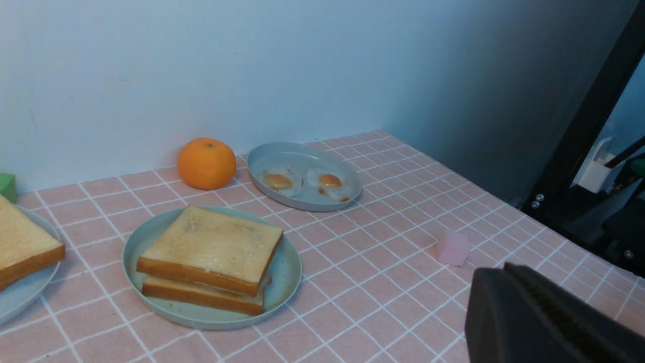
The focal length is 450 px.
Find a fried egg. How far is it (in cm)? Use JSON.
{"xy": [283, 179], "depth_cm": 69.7}
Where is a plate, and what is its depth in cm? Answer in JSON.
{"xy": [276, 154], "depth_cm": 75.6}
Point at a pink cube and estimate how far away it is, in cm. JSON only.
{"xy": [453, 245], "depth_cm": 61.5}
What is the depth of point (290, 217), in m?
0.63
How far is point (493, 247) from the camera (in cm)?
70.5
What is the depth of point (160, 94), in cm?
58.1
